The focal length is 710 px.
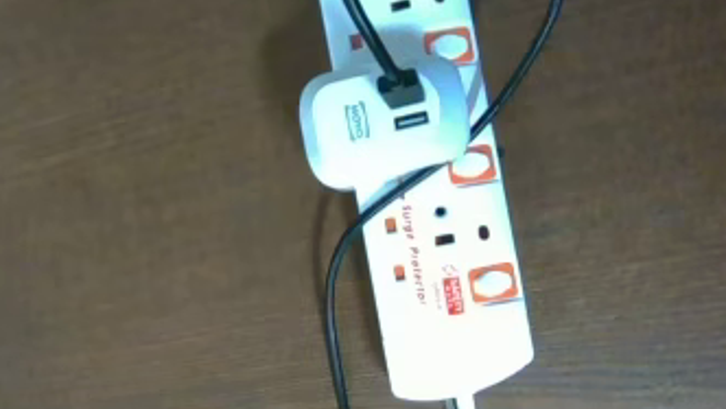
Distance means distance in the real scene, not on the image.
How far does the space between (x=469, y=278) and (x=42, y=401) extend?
0.239 m

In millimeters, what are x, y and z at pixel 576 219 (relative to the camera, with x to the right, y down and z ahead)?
(98, 8, 360)

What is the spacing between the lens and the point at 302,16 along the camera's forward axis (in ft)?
1.226

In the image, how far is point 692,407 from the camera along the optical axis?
1.157ft

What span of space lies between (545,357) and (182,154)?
208mm

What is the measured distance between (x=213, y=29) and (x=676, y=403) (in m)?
0.290

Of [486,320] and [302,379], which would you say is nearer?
[486,320]

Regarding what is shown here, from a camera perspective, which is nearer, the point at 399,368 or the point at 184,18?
the point at 399,368

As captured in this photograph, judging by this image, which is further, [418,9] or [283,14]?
[283,14]

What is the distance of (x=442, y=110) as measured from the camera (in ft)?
1.007

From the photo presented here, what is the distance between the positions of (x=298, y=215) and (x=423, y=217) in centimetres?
6.7

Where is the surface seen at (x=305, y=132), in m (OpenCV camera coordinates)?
(-0.026, -0.031, 0.316)

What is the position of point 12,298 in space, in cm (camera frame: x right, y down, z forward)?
(-19.8, 5.2, 37.1)

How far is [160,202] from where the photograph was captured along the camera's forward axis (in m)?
0.371

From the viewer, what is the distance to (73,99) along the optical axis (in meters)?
0.378

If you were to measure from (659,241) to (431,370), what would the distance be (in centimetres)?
12.1

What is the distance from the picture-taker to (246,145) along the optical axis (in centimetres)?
37.1

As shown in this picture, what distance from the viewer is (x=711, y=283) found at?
1.168 feet

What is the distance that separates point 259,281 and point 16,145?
0.160m

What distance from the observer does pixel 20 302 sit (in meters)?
0.371

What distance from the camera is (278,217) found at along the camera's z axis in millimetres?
367
